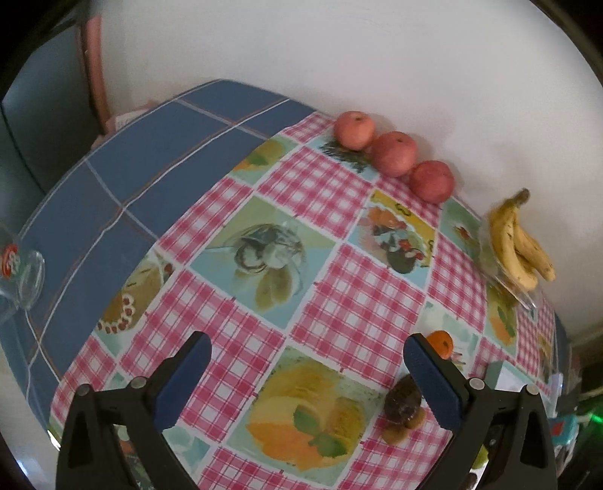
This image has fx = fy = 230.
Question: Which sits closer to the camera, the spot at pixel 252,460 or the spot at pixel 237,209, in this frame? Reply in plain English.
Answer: The spot at pixel 252,460, it seems.

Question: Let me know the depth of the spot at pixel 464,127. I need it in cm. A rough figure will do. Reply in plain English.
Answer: I'd say 28 cm.

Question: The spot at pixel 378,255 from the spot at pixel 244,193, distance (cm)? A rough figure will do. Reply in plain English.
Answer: Straight line: 18 cm.

